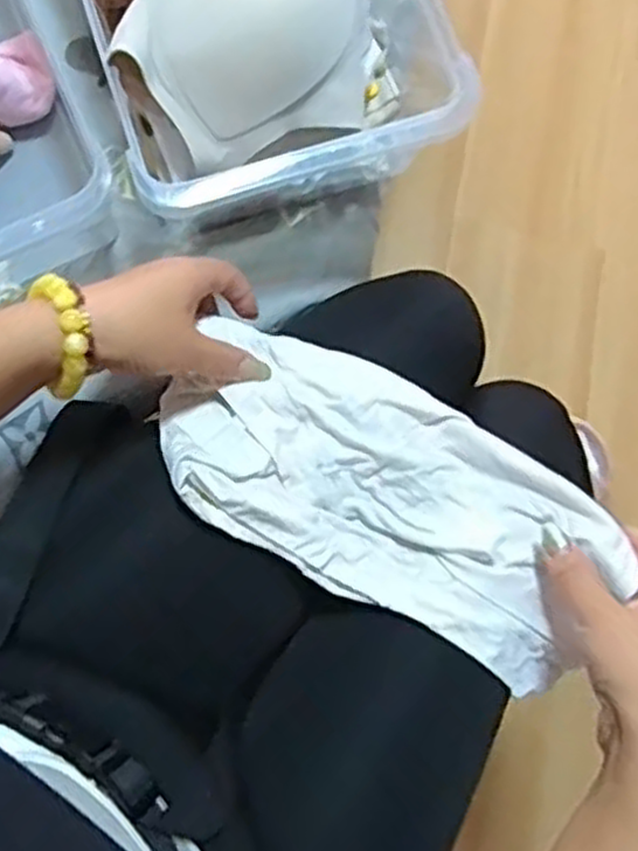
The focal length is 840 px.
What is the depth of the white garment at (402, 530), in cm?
50.0
